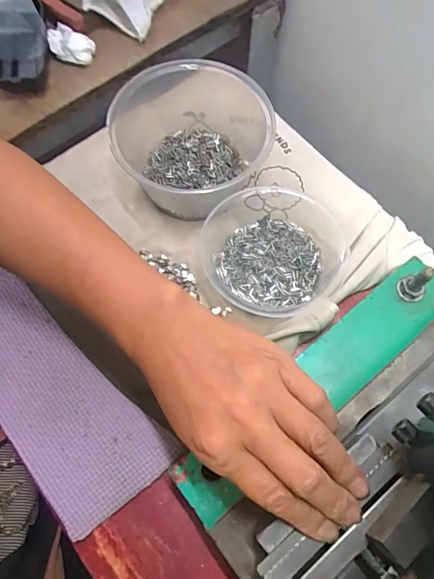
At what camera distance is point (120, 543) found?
1.065 feet

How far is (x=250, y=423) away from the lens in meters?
0.206

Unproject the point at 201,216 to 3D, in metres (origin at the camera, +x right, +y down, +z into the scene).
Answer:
(-0.015, -0.069, 0.405)

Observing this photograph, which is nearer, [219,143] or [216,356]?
[216,356]

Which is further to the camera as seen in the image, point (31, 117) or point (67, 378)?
point (31, 117)

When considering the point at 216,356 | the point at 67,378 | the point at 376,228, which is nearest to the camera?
the point at 216,356

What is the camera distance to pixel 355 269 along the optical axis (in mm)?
385

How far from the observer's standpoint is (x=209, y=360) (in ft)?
0.743

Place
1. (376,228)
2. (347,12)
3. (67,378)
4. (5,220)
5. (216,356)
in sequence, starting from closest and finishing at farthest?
(216,356) → (5,220) → (67,378) → (376,228) → (347,12)

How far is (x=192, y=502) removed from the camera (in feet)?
0.936

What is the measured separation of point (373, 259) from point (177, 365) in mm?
237

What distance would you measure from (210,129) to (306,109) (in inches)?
9.11

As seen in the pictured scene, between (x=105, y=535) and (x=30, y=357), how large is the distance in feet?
0.504

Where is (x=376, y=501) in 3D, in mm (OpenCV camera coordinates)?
(87, 116, 233)

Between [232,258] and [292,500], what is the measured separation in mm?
216

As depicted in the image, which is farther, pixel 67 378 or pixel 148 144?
pixel 148 144

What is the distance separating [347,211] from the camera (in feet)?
1.364

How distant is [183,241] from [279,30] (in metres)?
0.326

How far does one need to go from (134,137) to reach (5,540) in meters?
0.402

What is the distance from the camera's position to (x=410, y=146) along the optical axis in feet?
1.749

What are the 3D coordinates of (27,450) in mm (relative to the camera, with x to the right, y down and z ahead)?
(-151, 128, 340)

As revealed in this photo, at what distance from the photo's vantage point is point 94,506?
1.073ft

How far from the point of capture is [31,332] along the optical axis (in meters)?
0.370
